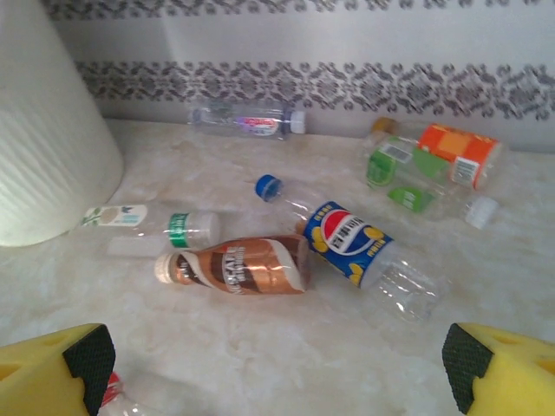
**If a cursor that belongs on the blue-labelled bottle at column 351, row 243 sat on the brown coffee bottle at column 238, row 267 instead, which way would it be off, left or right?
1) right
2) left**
2

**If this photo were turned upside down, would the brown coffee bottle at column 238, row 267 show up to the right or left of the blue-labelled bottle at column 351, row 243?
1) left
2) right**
2

